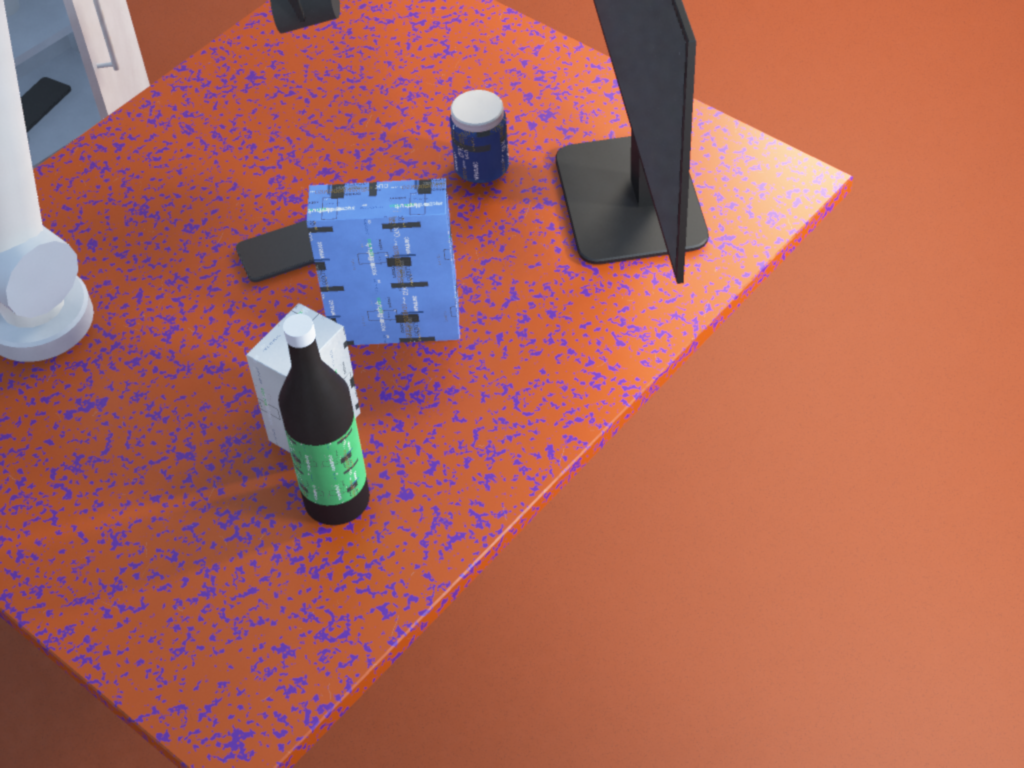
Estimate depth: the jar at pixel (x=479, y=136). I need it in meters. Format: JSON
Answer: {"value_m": 2.12}
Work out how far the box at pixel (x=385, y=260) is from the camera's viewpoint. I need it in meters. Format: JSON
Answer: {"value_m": 1.90}
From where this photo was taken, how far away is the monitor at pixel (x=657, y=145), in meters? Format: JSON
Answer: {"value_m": 1.86}
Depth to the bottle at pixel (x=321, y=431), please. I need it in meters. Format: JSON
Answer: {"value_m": 1.72}
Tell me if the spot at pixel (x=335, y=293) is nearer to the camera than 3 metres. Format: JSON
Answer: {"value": true}
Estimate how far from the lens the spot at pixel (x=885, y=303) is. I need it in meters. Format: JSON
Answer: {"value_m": 2.86}
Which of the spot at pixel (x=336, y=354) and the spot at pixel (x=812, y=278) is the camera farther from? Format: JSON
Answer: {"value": "spot at pixel (x=812, y=278)"}
